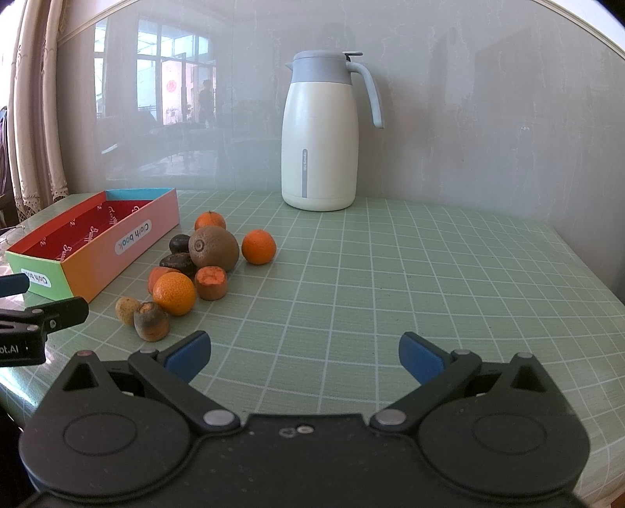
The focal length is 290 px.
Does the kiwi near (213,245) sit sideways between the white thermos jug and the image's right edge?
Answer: no
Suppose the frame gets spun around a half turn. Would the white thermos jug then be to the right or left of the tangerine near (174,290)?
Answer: left
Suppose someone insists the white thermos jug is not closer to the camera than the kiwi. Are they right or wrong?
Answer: right
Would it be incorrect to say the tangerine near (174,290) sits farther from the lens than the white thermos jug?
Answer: yes
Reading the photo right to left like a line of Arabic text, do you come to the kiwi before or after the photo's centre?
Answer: after
